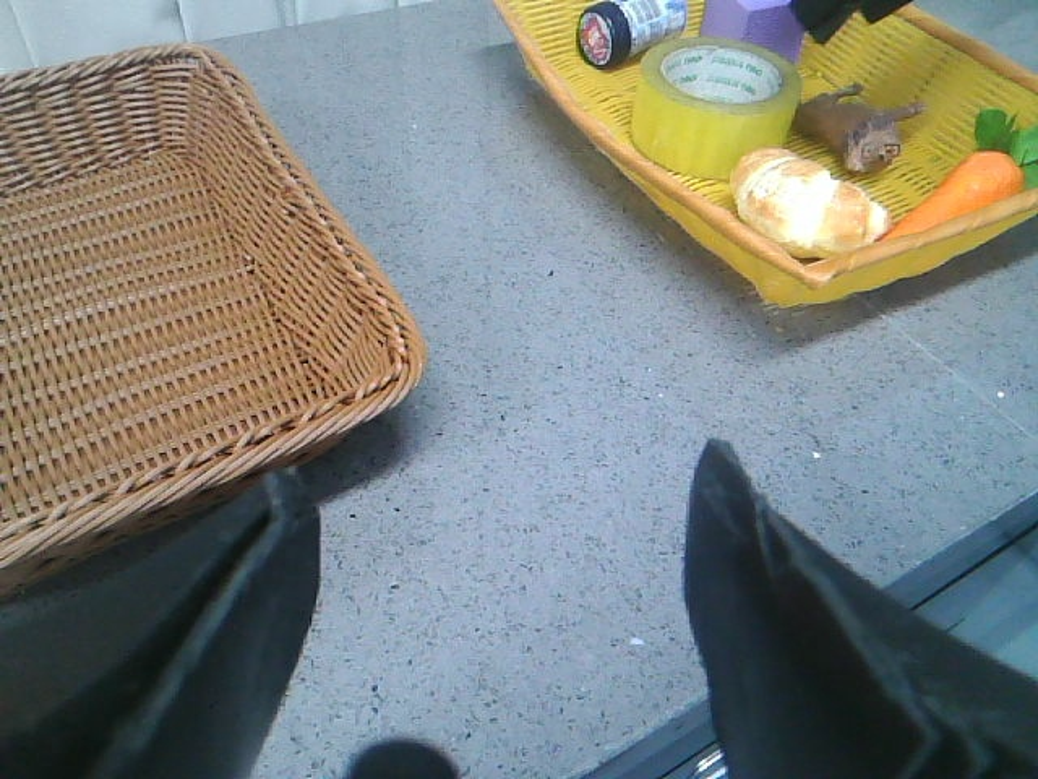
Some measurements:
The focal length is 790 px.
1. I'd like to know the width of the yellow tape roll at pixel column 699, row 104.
Approximately 4 in.
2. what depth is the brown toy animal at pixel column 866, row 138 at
Approximately 21 in.
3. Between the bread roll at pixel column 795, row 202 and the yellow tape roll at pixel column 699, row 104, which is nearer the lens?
The bread roll.
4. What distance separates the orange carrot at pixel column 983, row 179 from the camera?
Approximately 19 in.
